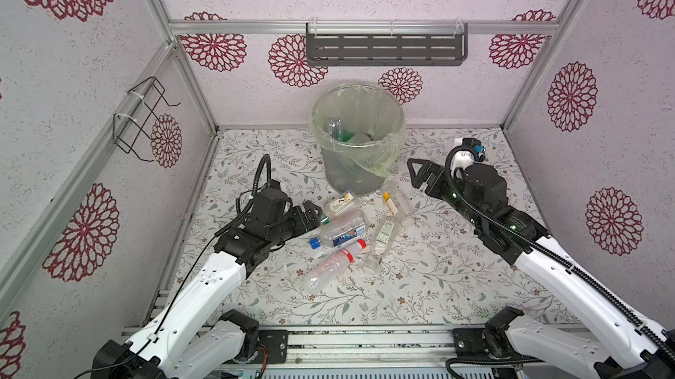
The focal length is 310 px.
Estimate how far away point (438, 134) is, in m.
1.220
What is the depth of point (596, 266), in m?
0.843
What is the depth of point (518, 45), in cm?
102.0
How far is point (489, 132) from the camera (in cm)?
123.0
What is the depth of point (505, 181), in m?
0.521
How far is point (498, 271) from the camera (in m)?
0.873
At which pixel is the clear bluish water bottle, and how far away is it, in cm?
(335, 126), 93.7 cm
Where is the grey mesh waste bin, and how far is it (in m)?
(358, 127), 1.056 m
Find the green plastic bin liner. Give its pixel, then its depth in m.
(364, 125), 1.054 m
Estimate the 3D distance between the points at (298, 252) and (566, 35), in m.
1.042
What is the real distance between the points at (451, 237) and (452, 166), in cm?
28.1
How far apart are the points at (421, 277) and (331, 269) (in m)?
0.254
